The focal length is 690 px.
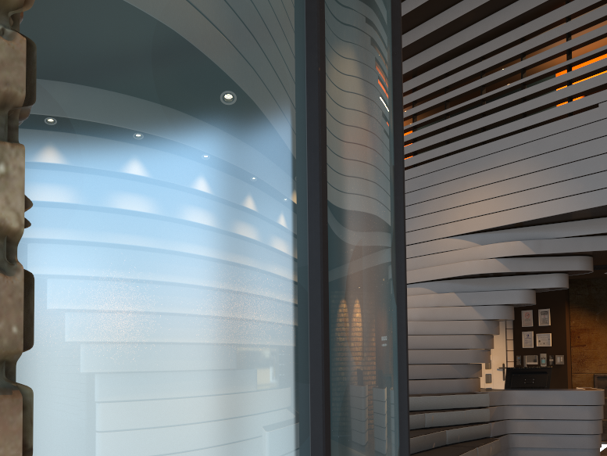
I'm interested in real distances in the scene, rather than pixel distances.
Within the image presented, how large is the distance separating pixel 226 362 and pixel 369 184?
61 cm

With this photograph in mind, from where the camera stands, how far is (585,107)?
24.9 ft

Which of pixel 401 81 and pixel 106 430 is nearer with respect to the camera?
pixel 106 430

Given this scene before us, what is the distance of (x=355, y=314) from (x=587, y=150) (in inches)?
271

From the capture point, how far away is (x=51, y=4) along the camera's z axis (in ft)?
2.82

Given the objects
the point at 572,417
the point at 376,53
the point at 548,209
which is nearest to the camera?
the point at 376,53

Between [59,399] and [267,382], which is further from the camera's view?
[267,382]

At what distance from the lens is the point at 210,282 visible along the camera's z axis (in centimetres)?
97

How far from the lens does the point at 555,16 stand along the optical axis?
8090 mm

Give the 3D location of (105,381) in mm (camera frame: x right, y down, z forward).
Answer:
(-243, 186, 822)

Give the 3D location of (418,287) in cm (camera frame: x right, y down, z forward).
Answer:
(153, 80, 921)

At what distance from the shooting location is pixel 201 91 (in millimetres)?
1003

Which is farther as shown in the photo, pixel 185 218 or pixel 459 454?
pixel 459 454

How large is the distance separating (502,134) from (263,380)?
7.92m

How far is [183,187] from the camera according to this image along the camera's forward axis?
0.95 m

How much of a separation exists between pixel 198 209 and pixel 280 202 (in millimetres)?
182

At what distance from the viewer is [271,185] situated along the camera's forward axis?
1.10m

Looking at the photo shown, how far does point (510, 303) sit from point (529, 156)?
5.75 feet

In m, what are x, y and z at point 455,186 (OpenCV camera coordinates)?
(1.93, -0.51, 8.93)

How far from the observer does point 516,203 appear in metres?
8.13

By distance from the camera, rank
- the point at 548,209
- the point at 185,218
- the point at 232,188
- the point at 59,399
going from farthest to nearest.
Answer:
1. the point at 548,209
2. the point at 232,188
3. the point at 185,218
4. the point at 59,399

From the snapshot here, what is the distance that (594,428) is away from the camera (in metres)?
8.31

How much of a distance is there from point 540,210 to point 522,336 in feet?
13.2
